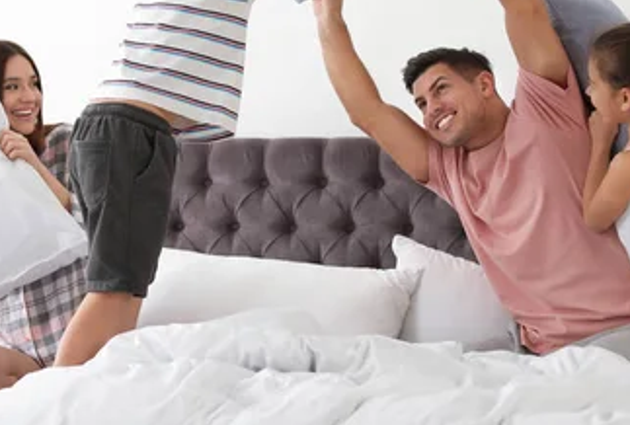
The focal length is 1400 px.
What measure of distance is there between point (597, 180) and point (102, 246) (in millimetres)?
1057

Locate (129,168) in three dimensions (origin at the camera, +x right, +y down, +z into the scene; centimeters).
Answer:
(-35, -8, 264)

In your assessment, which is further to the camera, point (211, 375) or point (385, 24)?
point (385, 24)

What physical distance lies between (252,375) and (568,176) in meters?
1.16

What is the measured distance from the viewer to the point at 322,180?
3.79m

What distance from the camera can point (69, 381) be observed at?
1.95 meters

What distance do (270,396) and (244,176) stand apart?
6.42 ft

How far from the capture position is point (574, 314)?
2990mm

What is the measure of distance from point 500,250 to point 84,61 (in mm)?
1727

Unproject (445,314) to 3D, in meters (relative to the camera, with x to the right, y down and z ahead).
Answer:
(0.31, 0.24, 3.32)

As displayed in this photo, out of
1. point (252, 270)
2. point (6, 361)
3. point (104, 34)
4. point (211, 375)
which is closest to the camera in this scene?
point (211, 375)

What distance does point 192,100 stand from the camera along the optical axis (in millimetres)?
2679

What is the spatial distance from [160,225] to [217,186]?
121cm

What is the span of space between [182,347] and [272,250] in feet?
5.08

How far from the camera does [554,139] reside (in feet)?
10.0

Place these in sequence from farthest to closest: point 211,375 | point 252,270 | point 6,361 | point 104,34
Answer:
1. point 104,34
2. point 252,270
3. point 6,361
4. point 211,375

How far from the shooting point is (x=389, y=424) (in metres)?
1.75

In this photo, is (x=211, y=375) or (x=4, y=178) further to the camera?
(x=4, y=178)

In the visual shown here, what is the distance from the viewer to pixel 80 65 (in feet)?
14.0

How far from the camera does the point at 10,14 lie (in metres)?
4.37

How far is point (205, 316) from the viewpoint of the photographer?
3.36m

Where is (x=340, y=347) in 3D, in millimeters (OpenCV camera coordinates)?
(40, 213, 2230)

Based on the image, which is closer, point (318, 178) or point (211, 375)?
point (211, 375)
